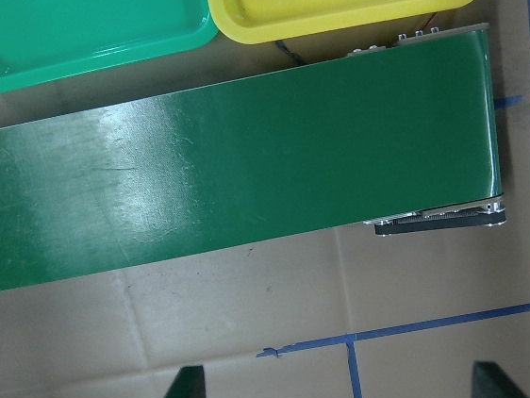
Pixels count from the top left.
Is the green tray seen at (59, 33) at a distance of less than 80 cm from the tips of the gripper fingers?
yes
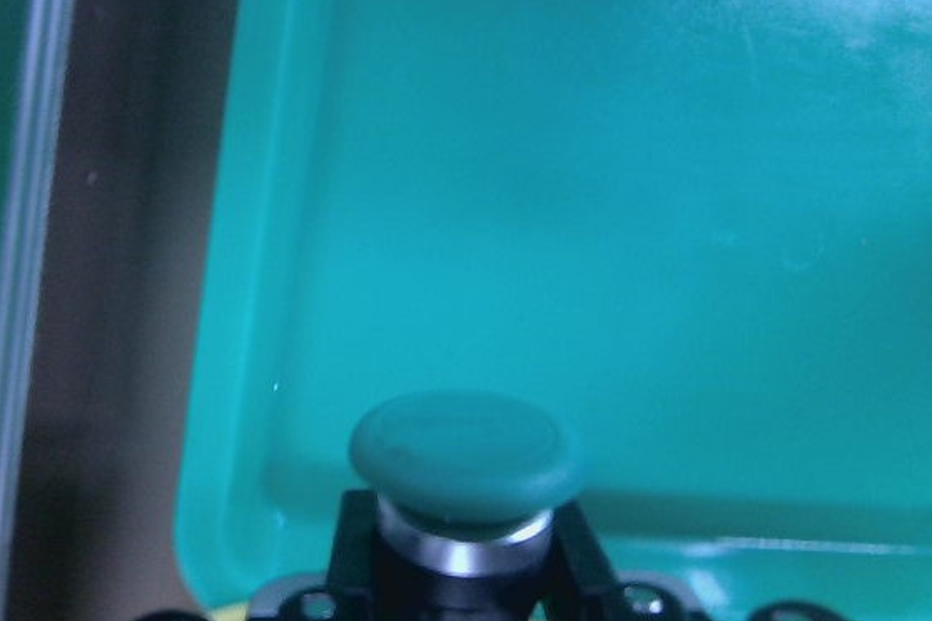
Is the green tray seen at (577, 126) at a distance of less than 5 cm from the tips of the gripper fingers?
no
